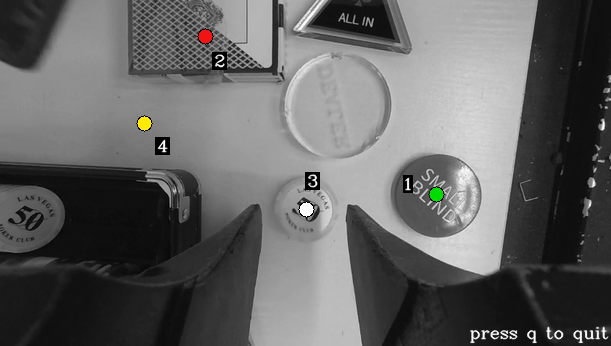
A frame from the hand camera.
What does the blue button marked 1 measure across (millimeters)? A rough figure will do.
Just about 51 mm.
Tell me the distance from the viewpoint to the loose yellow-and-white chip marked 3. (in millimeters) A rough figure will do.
197 mm from the camera.
